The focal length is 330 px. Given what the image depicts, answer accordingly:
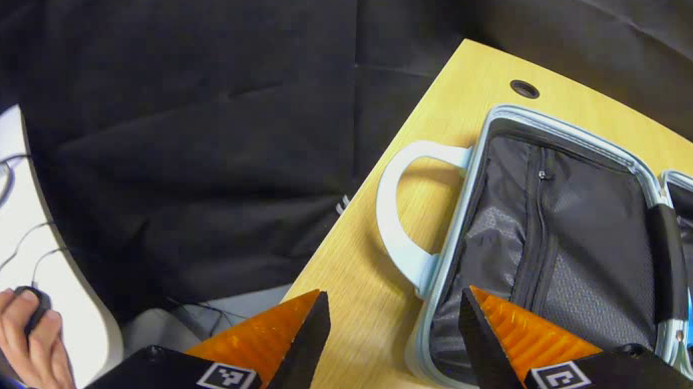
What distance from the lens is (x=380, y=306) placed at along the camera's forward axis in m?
0.221

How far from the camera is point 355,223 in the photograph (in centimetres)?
26.4

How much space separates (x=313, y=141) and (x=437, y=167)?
49.0 centimetres

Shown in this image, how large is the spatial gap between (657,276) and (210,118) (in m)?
0.725

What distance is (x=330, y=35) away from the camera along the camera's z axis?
569 millimetres

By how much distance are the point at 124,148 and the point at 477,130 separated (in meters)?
0.601

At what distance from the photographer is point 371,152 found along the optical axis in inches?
33.91

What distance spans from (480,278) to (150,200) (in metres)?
0.641

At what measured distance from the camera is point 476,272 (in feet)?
0.670

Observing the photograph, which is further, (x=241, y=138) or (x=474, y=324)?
(x=241, y=138)

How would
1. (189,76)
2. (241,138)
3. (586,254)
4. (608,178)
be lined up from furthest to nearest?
1. (241,138)
2. (189,76)
3. (608,178)
4. (586,254)

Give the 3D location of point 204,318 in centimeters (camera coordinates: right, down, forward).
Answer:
(-32.3, 31.1, 61.4)

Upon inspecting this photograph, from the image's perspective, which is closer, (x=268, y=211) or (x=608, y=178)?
(x=608, y=178)

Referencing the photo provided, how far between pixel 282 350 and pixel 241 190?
0.663 m

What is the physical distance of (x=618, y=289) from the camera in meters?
0.185

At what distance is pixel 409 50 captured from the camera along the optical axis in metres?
0.618

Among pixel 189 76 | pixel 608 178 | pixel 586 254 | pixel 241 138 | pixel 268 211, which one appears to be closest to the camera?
pixel 586 254

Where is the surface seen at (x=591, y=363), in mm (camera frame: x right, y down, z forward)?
(66, 59, 60)

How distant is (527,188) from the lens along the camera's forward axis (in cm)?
25.0

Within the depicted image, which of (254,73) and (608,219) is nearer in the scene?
(608,219)

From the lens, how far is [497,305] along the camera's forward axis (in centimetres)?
12.0

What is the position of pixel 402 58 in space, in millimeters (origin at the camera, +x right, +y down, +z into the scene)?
(116, -337, 637)

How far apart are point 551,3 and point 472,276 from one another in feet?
1.830
